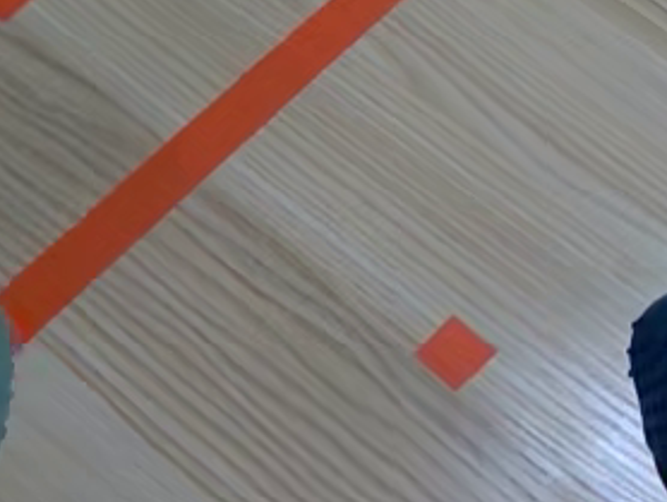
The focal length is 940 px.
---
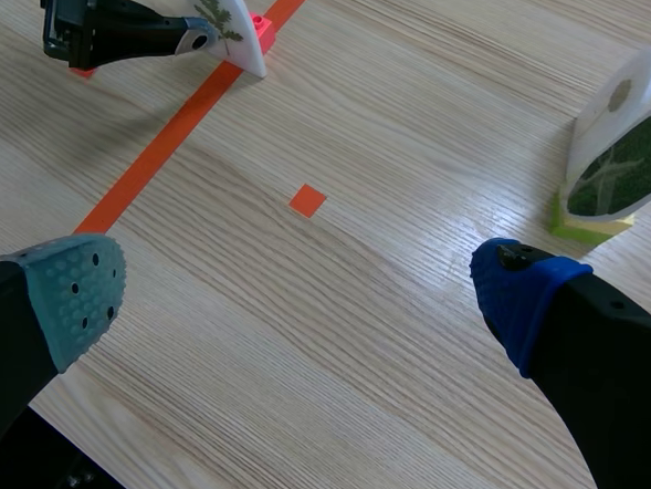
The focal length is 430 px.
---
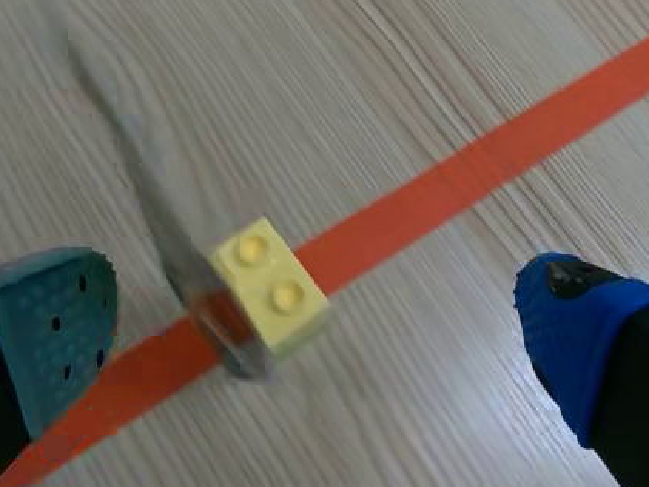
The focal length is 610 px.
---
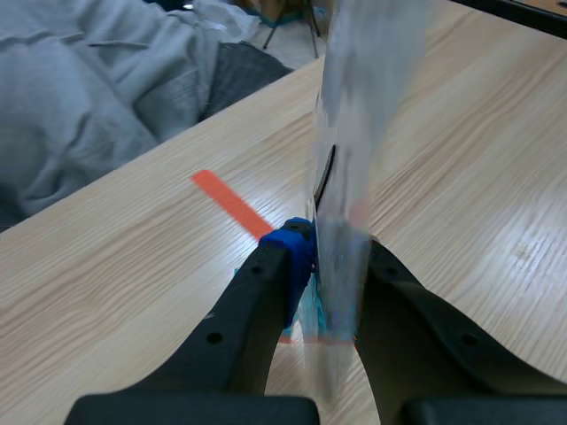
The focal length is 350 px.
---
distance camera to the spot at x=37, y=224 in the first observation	33 cm
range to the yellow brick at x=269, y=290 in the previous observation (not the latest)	17 cm
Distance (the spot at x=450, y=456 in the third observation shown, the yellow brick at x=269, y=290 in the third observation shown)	8 cm
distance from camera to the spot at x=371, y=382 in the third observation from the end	27 cm
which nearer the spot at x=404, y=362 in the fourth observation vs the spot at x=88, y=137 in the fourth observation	the spot at x=404, y=362 in the fourth observation
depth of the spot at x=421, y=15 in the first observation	37 cm
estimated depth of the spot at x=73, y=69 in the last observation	42 cm
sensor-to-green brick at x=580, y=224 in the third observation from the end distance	27 cm
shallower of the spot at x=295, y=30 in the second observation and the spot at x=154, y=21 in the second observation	the spot at x=154, y=21 in the second observation
